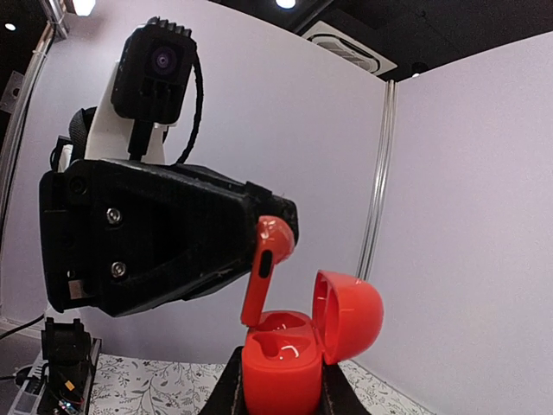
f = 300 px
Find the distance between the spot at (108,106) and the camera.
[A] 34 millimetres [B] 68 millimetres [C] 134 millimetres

[C]

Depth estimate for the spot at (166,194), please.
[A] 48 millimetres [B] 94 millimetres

[B]

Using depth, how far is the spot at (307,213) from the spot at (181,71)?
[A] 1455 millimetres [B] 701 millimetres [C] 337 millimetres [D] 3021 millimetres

[B]

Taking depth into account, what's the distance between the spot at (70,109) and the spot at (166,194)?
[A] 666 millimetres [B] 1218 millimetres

[A]

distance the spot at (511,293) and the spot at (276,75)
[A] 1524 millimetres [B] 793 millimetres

[B]

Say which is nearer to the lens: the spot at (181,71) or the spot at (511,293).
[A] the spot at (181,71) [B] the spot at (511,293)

[A]

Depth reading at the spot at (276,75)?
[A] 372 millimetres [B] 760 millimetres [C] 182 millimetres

[B]

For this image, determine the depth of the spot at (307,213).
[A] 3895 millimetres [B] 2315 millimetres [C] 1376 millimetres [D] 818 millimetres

[D]

